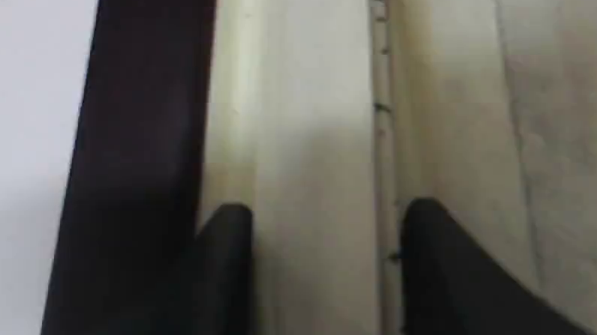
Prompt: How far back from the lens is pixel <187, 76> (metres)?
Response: I'd estimate 0.126 m.

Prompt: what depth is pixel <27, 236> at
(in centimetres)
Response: I'd say 13.4 cm.

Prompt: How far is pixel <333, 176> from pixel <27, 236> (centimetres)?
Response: Around 6.5 cm, point to point.

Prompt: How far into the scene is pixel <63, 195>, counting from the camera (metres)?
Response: The depth is 0.131 m.

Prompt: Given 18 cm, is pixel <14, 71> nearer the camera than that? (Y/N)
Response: Y

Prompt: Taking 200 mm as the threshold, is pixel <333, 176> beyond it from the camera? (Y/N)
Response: N

